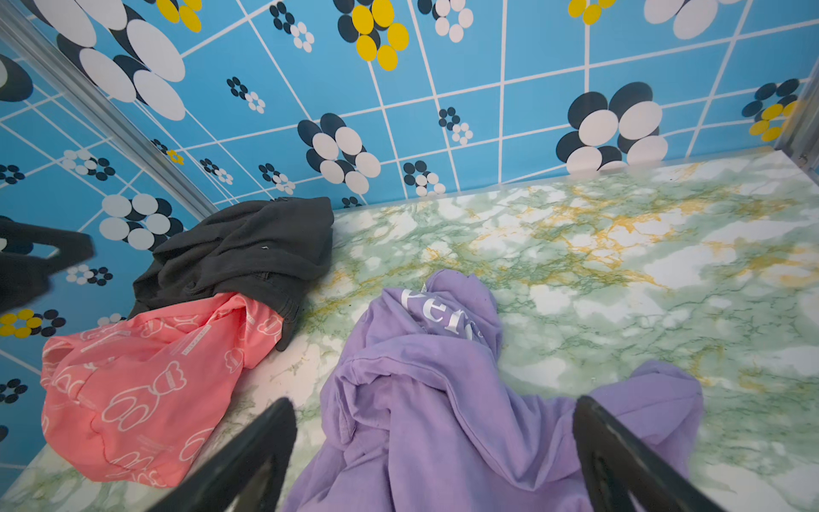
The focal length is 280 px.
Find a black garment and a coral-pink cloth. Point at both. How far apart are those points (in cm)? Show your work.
Black garment: pixel (257, 251), depth ≈ 44.3 cm
Coral-pink cloth: pixel (137, 381), depth ≈ 30.7 cm
Gap in the image plane ≈ 13.6 cm
Depth gap = 44.3 − 30.7 = 13.6 cm
Straight-line distance = √(gap in the image plane² + depth gap²) = √(13.6² + 13.6²) = 19.2 cm
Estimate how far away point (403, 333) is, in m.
0.32
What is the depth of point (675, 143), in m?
0.45
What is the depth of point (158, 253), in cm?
46.7
